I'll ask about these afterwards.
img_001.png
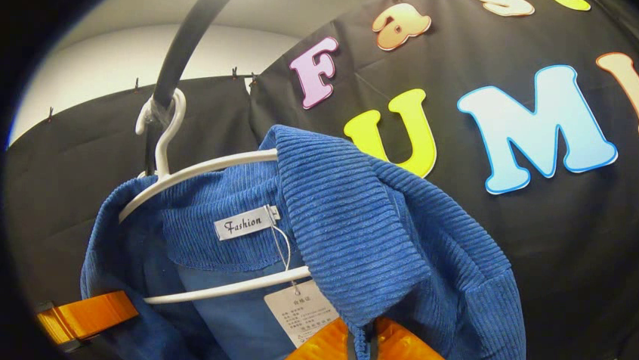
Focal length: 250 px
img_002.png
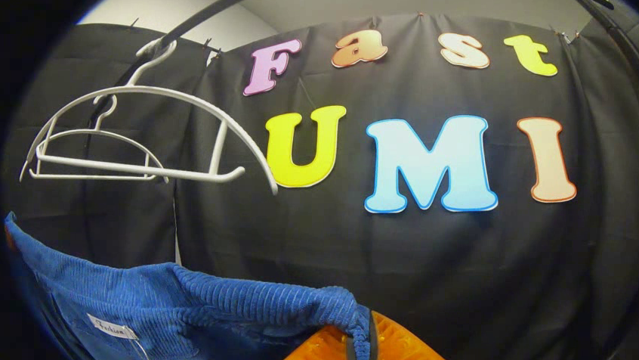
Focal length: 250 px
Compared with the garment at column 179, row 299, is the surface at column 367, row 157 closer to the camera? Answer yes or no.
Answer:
no
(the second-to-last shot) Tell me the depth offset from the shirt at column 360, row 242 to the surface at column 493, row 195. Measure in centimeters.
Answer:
36.5 cm behind.
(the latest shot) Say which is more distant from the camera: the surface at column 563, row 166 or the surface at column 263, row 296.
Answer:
Farther: the surface at column 563, row 166
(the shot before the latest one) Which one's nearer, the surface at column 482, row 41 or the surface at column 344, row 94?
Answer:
The closer one is the surface at column 482, row 41.
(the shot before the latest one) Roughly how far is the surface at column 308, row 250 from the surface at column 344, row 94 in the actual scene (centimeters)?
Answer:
85.0 cm or so.
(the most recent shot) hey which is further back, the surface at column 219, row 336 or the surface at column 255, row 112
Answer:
The surface at column 255, row 112, I'd say.
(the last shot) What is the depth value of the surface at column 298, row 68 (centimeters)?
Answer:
Somewhere near 92.3 cm.
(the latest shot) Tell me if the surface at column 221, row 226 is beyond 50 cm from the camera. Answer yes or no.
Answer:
yes
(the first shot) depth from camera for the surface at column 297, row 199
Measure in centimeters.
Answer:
Close to 12.1 cm.
